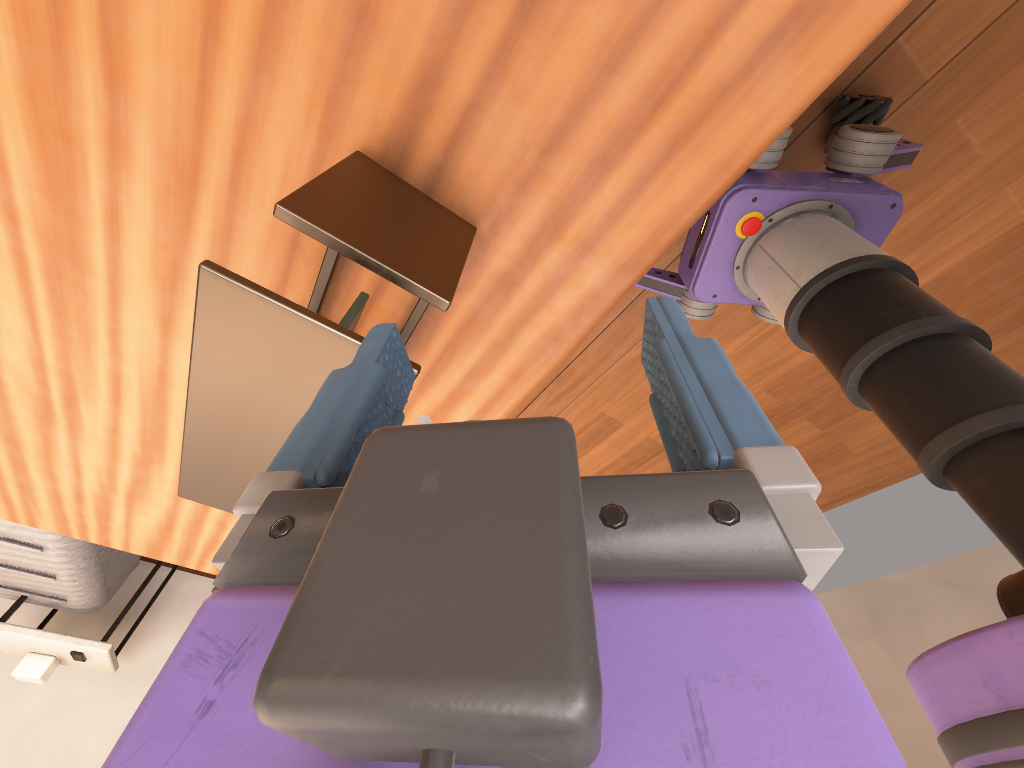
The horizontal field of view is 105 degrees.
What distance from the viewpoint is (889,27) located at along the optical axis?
0.807 m

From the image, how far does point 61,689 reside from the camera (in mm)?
2284

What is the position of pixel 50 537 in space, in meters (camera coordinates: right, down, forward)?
(-1.648, 0.548, 1.405)

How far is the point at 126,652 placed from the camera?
2.501 metres

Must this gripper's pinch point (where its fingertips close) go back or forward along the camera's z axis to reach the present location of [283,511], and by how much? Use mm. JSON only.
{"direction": "back", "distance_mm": 81}

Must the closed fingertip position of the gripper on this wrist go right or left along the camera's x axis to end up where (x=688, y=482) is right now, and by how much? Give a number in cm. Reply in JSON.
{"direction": "right", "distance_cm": 2.8}

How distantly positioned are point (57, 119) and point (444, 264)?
0.368 metres

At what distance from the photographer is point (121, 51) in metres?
0.304

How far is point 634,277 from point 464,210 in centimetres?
18.1

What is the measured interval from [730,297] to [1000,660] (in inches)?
26.33

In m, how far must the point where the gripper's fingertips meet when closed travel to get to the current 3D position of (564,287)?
0.275

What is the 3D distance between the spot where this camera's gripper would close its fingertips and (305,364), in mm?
132

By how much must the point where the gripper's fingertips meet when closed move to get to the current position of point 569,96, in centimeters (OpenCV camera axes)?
(4.1, -20.5, 14.7)

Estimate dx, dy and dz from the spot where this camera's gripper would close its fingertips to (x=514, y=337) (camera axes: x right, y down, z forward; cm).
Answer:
(0.0, -3.7, 30.4)

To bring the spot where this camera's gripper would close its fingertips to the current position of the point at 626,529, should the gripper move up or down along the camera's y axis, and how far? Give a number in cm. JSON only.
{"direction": "down", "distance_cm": 4.1}

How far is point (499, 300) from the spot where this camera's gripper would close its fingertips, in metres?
0.282

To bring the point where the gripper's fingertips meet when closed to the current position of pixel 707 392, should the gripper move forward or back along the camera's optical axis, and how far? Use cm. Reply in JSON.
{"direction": "back", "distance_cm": 5.8}

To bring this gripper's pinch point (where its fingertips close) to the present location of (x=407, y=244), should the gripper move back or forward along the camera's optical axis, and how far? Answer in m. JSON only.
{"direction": "forward", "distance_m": 0.132}

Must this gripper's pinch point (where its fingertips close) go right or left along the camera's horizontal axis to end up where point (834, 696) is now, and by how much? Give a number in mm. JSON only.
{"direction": "right", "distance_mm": 33}

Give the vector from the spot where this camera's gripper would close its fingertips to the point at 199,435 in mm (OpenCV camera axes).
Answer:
(-216, 52, 111)
